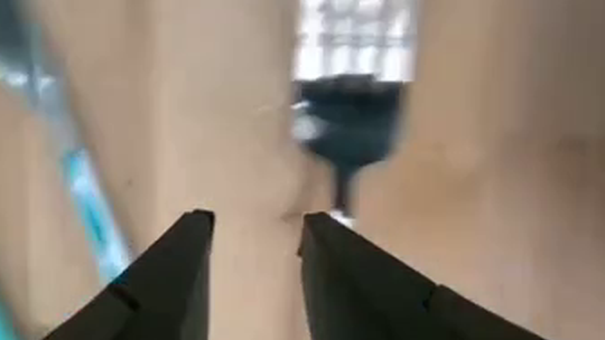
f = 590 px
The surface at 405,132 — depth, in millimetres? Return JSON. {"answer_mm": 167}
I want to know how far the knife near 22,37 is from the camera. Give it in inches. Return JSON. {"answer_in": 7}
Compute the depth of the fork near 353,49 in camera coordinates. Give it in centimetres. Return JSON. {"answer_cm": 16}
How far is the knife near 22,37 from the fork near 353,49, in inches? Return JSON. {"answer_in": 4}
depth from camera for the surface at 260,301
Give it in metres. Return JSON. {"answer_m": 0.18}
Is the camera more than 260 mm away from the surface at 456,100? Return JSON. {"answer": false}
